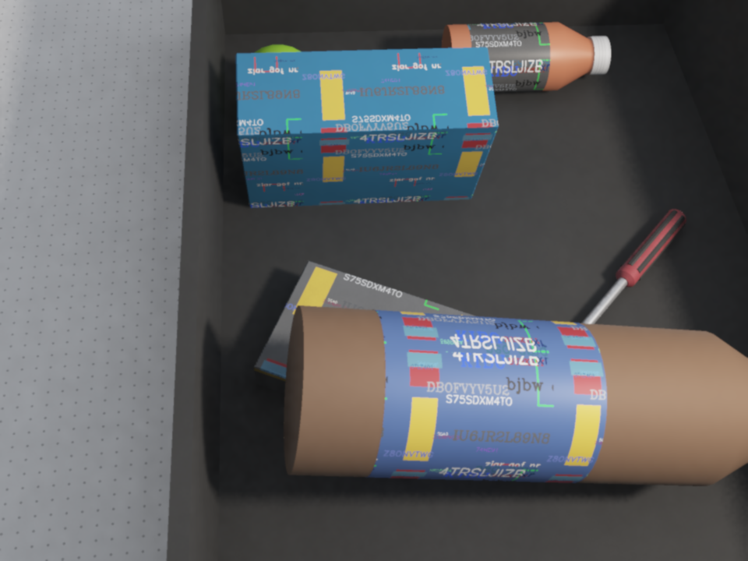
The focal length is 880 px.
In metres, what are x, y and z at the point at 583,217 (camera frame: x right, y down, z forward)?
(0.154, -0.046, 0.649)

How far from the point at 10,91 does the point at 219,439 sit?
1.163 ft

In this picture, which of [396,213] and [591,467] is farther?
[396,213]

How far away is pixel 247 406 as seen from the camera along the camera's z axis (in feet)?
1.816

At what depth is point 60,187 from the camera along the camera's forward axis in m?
0.649

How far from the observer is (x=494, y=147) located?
0.685m

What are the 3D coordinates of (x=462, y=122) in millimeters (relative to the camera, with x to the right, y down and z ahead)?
(56, -99, 556)

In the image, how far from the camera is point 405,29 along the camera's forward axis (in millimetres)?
756

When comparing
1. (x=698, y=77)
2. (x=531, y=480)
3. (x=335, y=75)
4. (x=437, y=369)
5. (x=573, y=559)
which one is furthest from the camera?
(x=698, y=77)

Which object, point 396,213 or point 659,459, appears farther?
point 396,213

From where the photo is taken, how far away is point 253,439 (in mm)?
541

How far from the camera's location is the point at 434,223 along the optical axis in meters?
0.641

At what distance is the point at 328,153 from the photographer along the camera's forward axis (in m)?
0.573

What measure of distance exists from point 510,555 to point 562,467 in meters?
0.083

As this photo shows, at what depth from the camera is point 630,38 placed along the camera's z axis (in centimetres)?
76.2

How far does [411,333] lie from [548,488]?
0.514 feet

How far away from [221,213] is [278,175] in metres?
0.058

